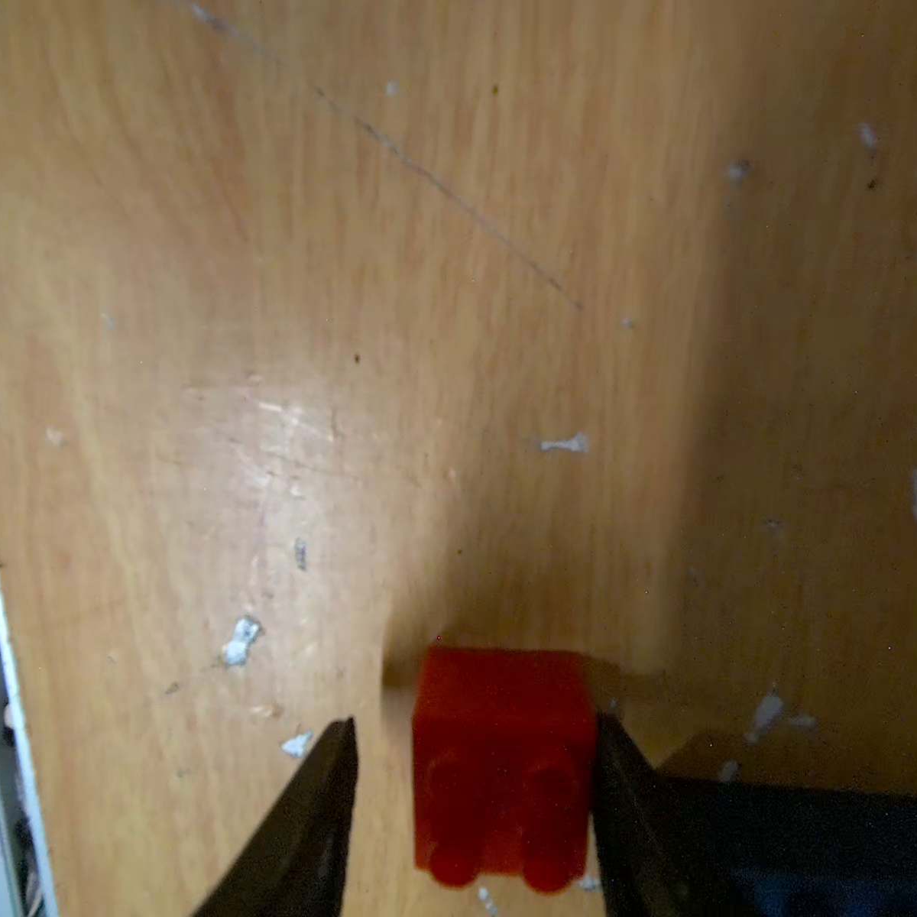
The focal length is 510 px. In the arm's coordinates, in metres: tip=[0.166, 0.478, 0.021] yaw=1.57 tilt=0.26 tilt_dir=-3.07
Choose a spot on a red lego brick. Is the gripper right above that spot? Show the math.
Red lego brick: pixel (501, 737)
Where the gripper would land: (461, 747)
Offset right in the picture ≈ 0.007 m
Offset up in the picture ≈ 0.006 m
Picture right, in the arm's axes = (cos(yaw), sin(yaw)) = (cos(1.57), sin(1.57)) = (0.001, 1.000)
Picture up, in the arm's axes = (-sin(yaw), cos(yaw)) = (-1.000, 0.001)
Move = offset right × picture right + offset up × picture up = 0.007 × (0.001, 1.000) + 0.006 × (-1.000, 0.001) = (-0.006, 0.007) m
Goal = tip + move = (0.166, 0.478) + (-0.006, 0.007) = (0.160, 0.485) m
Distance to move = √((-0.006)² + 0.007²) = 0.009 m
Lined up (within 0.02 m)? 0.009 < 0.02, so yes
